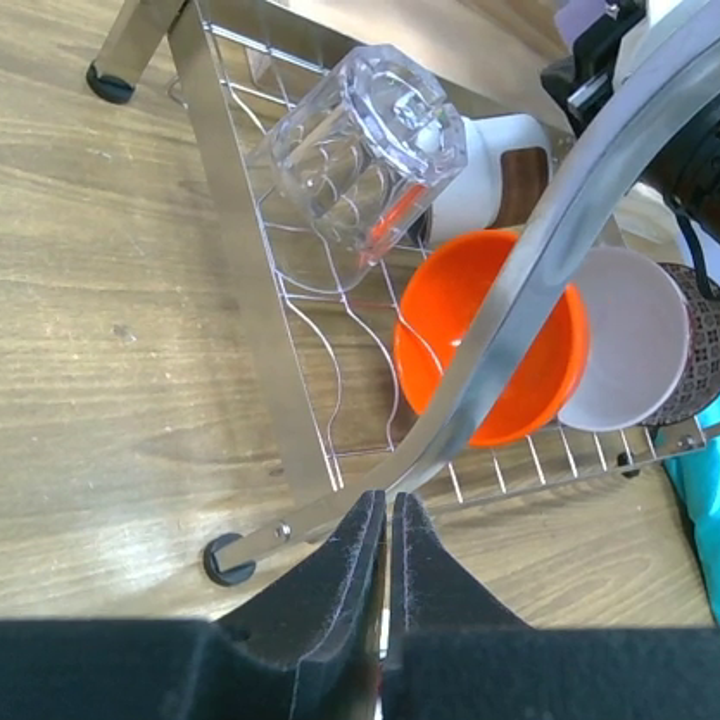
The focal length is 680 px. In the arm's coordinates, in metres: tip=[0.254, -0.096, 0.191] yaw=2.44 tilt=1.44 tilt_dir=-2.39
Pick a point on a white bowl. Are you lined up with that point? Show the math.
White bowl: pixel (634, 303)
Spot straight below the gripper: (116, 641)
Gap right in the picture ≈ 0.212 m
Gap up in the picture ≈ 0.200 m
Picture right, in the arm's axes = (cos(yaw), sin(yaw)) = (cos(2.44), sin(2.44)) = (-0.764, 0.645)
Picture up, in the arm's axes = (-sin(yaw), cos(yaw)) = (-0.645, -0.764)
Move = gap right × picture right + gap up × picture up = 0.212 × (-0.764, 0.645) + 0.200 × (-0.645, -0.764) = (-0.291, -0.016) m
Goal = tip + move = (0.254, -0.096) + (-0.291, -0.016) = (-0.037, -0.112) m
Length of the move = √((-0.291)² + (-0.016)²) = 0.291 m
Lined up (within 0.02 m)? 0.291 ≥ 0.02, so no
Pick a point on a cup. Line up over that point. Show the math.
Cup: pixel (358, 159)
Spot straight below the gripper: (116, 641)
Gap right in the picture ≈ 0.025 m
Gap up in the picture ≈ 0.193 m
Picture right, in the arm's axes = (cos(yaw), sin(yaw)) = (cos(2.44), sin(2.44)) = (-0.764, 0.645)
Picture up, in the arm's axes = (-sin(yaw), cos(yaw)) = (-0.645, -0.764)
Move = gap right × picture right + gap up × picture up = 0.025 × (-0.764, 0.645) + 0.193 × (-0.645, -0.764) = (-0.144, -0.131) m
Goal = tip + move = (0.254, -0.096) + (-0.144, -0.131) = (0.110, -0.227) m
Length of the move = √((-0.144)² + (-0.131)²) = 0.195 m
Lined up to begin with (within 0.02 m)? 0.195 ≥ 0.02, so no
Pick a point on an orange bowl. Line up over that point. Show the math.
Orange bowl: pixel (442, 297)
Spot straight below the gripper: (116, 641)
Gap right in the picture ≈ 0.123 m
Gap up in the picture ≈ 0.201 m
Picture right, in the arm's axes = (cos(yaw), sin(yaw)) = (cos(2.44), sin(2.44)) = (-0.764, 0.645)
Picture up, in the arm's axes = (-sin(yaw), cos(yaw)) = (-0.645, -0.764)
Move = gap right × picture right + gap up × picture up = 0.123 × (-0.764, 0.645) + 0.201 × (-0.645, -0.764) = (-0.224, -0.074) m
Goal = tip + move = (0.254, -0.096) + (-0.224, -0.074) = (0.030, -0.170) m
Length of the move = √((-0.224)² + (-0.074)²) = 0.236 m
Lined up to begin with (within 0.02 m)? 0.236 ≥ 0.02, so no
